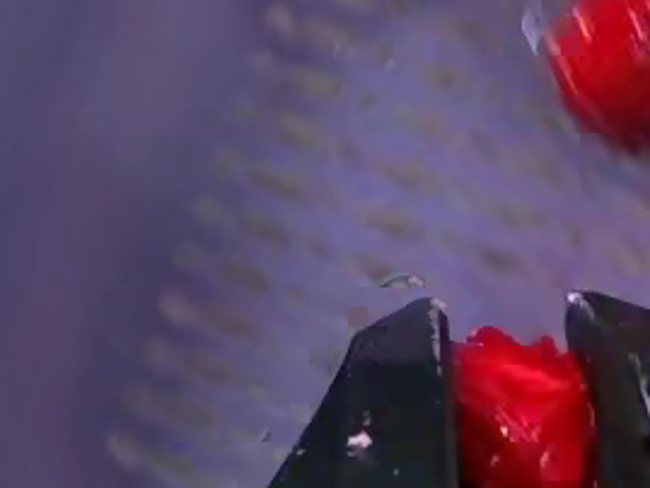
Straight-line distance, the red cherry at pixel [523, 469] to pixel [356, 419]: 1.5 centimeters.
Seen from the camera, pixel [547, 56] lies at a depth of 15.4 centimeters.
The z-distance from the camera to the red cherry at pixel [523, 469] is 7.5 centimeters.
From the viewpoint of this photo, pixel [416, 165] is 16.1 centimeters away.
Taking depth into account, pixel [264, 421] and pixel [547, 56] are 7.8 centimeters apart.
Of pixel [356, 419] and pixel [276, 175], the shallower in depth is pixel [356, 419].
Of pixel [368, 436] and pixel [175, 402], nearest the camera position is pixel [368, 436].
